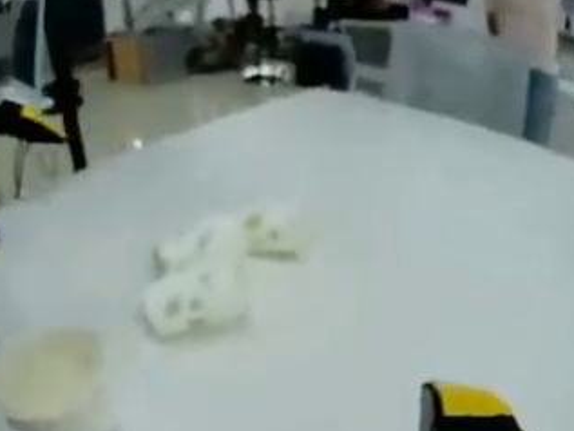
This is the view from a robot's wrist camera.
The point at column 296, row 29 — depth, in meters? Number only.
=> 4.583
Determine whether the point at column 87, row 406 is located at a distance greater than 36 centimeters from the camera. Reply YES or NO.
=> NO
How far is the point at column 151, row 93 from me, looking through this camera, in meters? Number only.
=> 4.504
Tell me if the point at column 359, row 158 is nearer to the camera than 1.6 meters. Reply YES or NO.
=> YES
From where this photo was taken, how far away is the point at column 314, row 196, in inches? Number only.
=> 22.6
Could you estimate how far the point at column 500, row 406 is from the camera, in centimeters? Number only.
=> 8.5
